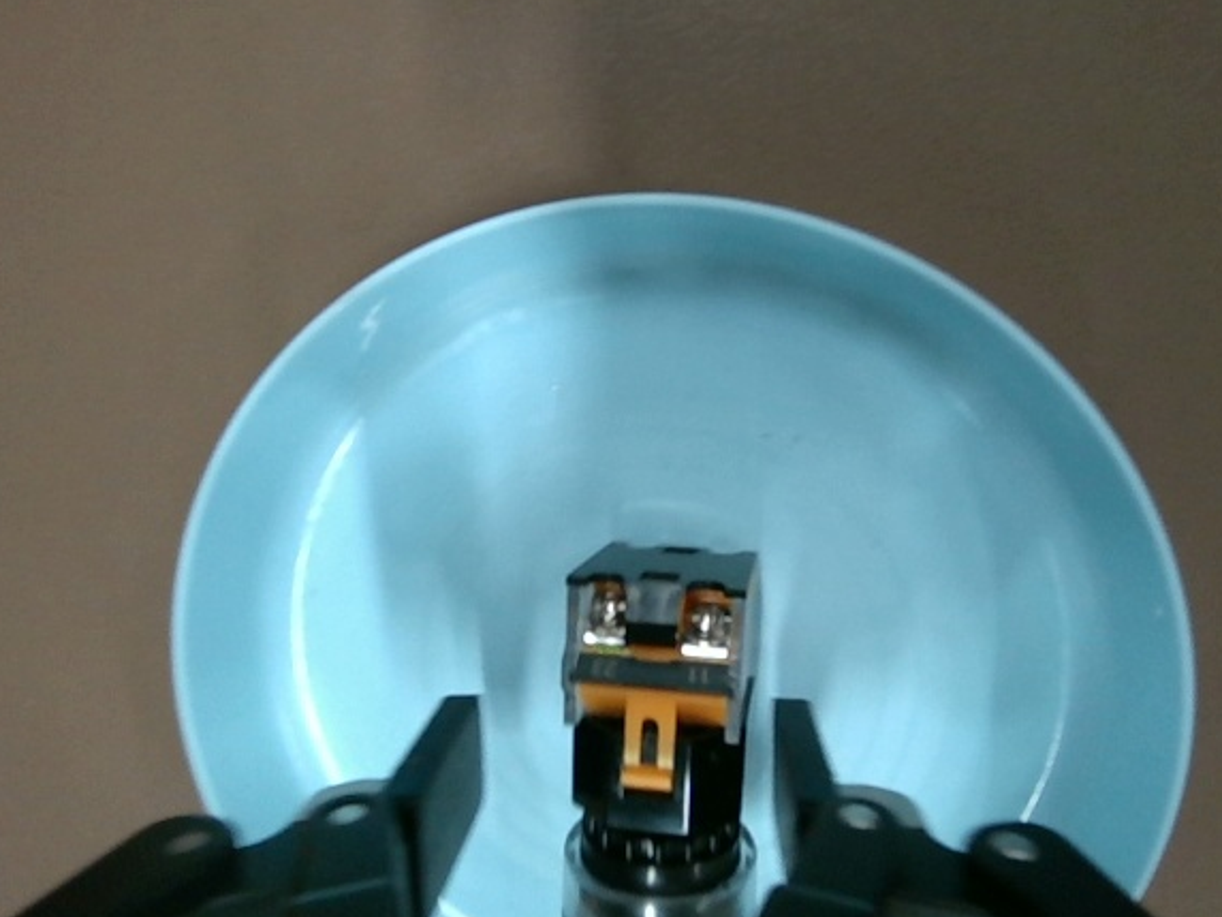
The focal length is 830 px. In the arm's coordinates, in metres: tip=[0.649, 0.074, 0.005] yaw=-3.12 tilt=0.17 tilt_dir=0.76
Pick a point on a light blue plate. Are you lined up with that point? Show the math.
Light blue plate: pixel (567, 379)
Spot straight below the gripper: (623, 767)
Offset right in the picture ~ -0.008 m
Offset up in the picture ~ 0.076 m
Picture right, in the arm's axes = (cos(yaw), sin(yaw)) = (cos(-3.12), sin(-3.12)) = (-1.000, -0.022)
Picture up, in the arm's axes = (-sin(yaw), cos(yaw)) = (0.022, -1.000)
Move = offset right * picture right + offset up * picture up = -0.008 * (-1.000, -0.022) + 0.076 * (0.022, -1.000) = (0.010, -0.076) m
Goal = tip + move = (0.649, 0.074) + (0.010, -0.076) = (0.659, -0.002) m
Length of the move = sqrt(0.010**2 + (-0.076)**2) = 0.077 m
Lined up (within 0.02 m)? 0.077 >= 0.02, so no
